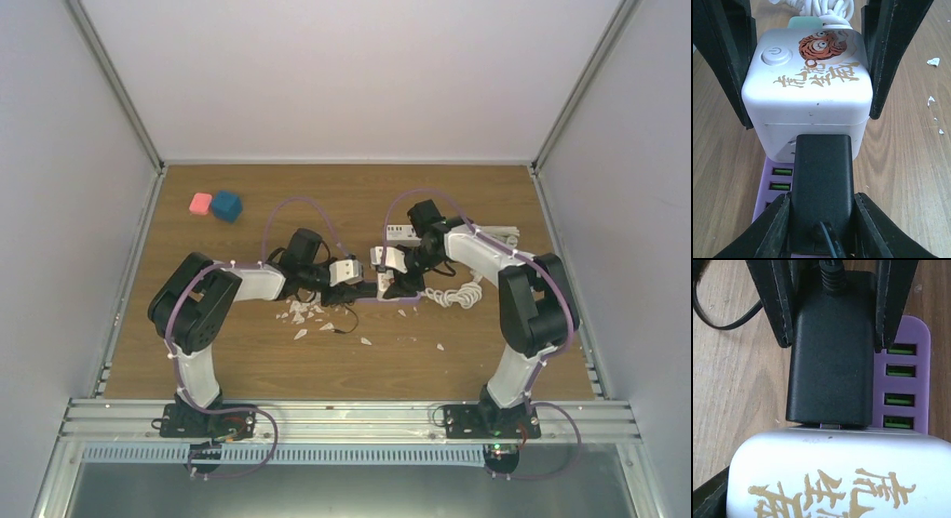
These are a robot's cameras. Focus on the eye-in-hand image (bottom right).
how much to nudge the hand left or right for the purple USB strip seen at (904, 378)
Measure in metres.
Right 0.024 m
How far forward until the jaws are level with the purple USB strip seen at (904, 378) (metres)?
Approximately 0.044 m
